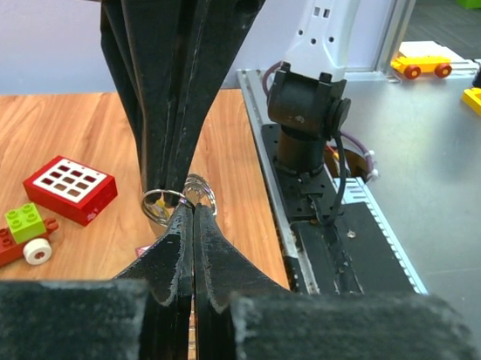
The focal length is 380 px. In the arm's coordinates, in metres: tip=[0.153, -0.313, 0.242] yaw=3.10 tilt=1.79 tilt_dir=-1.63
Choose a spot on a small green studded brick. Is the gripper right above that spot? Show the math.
Small green studded brick: pixel (25, 222)
Spot straight below the gripper: below the image
Offset right in the image ≈ -0.189 m
Offset up in the image ≈ 0.169 m
Image right, in the arm's axes = (cos(yaw), sin(yaw)) = (cos(3.10), sin(3.10)) = (-0.999, 0.042)
Image up, in the arm's axes = (-sin(yaw), cos(yaw)) = (-0.042, -0.999)
Move = offset right × image right + offset up × image up = -0.189 × (-0.999, 0.042) + 0.169 × (-0.042, -0.999) = (0.182, -0.177) m
New position = tip + move = (0.153, -0.313) + (0.182, -0.177) = (0.335, -0.490) m
Length of the move = √(0.182² + (-0.177)²) = 0.254 m
Lined up (within 0.02 m)? 0.254 ≥ 0.02, so no
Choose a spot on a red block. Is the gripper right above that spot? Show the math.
Red block: pixel (72, 189)
Spot straight below the gripper: below the image
Offset right in the image ≈ -0.159 m
Offset up in the image ≈ 0.234 m
Image right, in the arm's axes = (cos(yaw), sin(yaw)) = (cos(3.10), sin(3.10)) = (-0.999, 0.042)
Image up, in the arm's axes = (-sin(yaw), cos(yaw)) = (-0.042, -0.999)
Move = offset right × image right + offset up × image up = -0.159 × (-0.999, 0.042) + 0.234 × (-0.042, -0.999) = (0.149, -0.240) m
New position = tip + move = (0.153, -0.313) + (0.149, -0.240) = (0.302, -0.553) m
Length of the move = √(0.149² + (-0.240)²) = 0.282 m
Lined up (within 0.02 m)? 0.282 ≥ 0.02, so no
